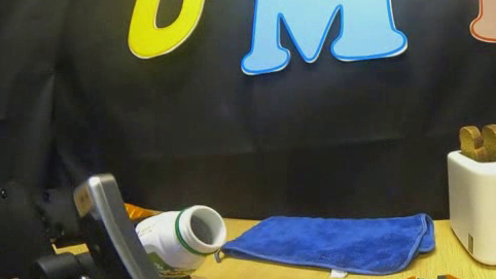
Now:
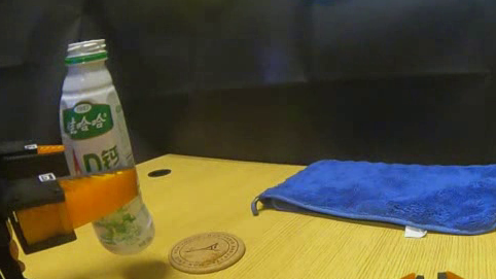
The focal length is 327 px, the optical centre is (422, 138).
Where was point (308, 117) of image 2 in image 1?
[257, 179]
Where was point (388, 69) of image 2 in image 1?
[319, 137]
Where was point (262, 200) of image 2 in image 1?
[224, 250]
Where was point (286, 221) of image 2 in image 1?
[242, 267]
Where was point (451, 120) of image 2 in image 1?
[375, 179]
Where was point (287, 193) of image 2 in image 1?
[242, 245]
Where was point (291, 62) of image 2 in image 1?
[240, 132]
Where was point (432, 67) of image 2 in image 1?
[355, 134]
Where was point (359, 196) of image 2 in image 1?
[297, 247]
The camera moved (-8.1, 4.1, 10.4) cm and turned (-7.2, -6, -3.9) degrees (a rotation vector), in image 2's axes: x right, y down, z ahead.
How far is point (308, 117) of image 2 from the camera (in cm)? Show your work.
Match in image 1: (257, 179)
Lens distortion: too large to triangulate
Depth: about 59.6 cm
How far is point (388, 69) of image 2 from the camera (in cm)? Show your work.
Match in image 1: (319, 137)
Lens distortion: too large to triangulate
Depth: about 55.7 cm
